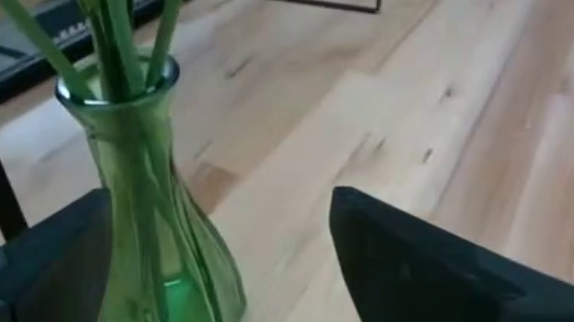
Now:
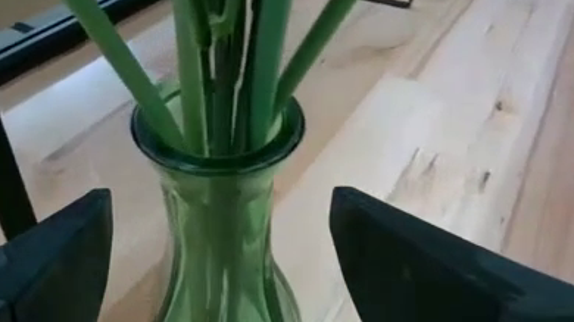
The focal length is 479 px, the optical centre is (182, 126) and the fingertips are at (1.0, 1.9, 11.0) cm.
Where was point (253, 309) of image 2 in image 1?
[174, 245]
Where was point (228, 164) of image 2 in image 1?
[126, 100]
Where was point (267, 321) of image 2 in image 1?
[189, 255]
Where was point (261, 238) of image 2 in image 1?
[165, 166]
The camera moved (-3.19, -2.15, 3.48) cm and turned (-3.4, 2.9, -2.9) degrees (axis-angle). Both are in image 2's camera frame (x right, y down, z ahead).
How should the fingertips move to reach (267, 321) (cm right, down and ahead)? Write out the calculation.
In image 1: (189, 255)
Lens distortion: small
Corrected for the turn = (189, 255) rotated by (3.4, -2.9, 2.9) degrees = (159, 225)
Parallax in x = 159 - 267 = -108 px
Pixels from centre = 159 - 182 = -23 px
Depth = (focal length * move right - pixels from centre * move ahead) / parallax = (479 * (-3.19) - (-23) * 3.48) / (-108) = (-1528.01 - (-80.04)) / (-108) = -1447.97 / (-108) = 13.4 cm
Right of the camera = (x - centre x) * depth / focal length = (267 - 182) * 13.4 / 479 = 2.4 cm
Down from the camera = (y - centre y) * depth / focal length = (321 - 126) * 13.4 / 479 = 5.5 cm
Offset = (right, down, depth) - fingertips = (2.4, 5.5, 13.4) - (1.0, 1.9, 11.0) = (1.4, 3.6, 2.4) cm
Is that point where the fingertips would close? no
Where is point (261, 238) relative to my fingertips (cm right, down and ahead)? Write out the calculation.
In image 1: (165, 166)
Lens distortion: small
Corrected for the turn = (165, 166) rotated by (3.4, -2.9, 2.9) degrees = (139, 136)
Parallax in x = 139 - 261 = -122 px
Pixels from centre = 139 - 182 = -43 px
Depth = (focal length * move right - pixels from centre * move ahead) / parallax = (479 * (-3.19) - (-43) * 3.48) / (-122) = (-1528.01 - (-149.64)) / (-122) = -1378.37 / (-122) = 11.3 cm
Right of the camera = (x - centre x) * depth / focal length = (261 - 182) * 11.3 / 479 = 1.9 cm
Down from the camera = (y - centre y) * depth / focal length = (238 - 126) * 11.3 / 479 = 2.6 cm
Offset = (right, down, depth) - fingertips = (1.9, 2.6, 11.3) - (1.0, 1.9, 11.0) = (0.9, 0.7, 0.3) cm
Is that point where the fingertips would close? yes
